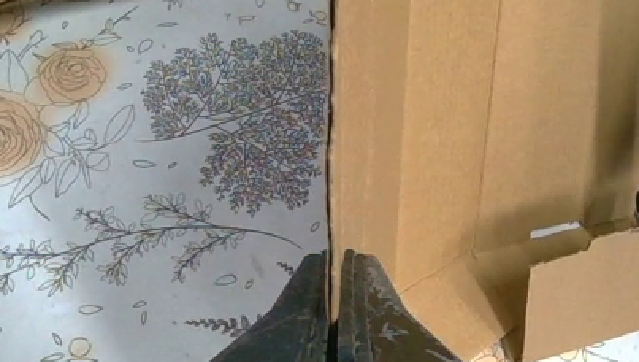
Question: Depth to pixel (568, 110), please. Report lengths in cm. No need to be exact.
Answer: 29 centimetres

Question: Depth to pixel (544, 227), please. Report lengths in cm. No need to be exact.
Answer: 31 centimetres

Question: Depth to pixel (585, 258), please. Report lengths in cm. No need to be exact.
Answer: 27 centimetres

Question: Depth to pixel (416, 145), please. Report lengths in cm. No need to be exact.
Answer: 26 centimetres

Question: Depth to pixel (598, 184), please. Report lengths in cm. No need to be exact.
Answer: 31 centimetres

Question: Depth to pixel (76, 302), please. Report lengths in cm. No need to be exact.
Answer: 26 centimetres

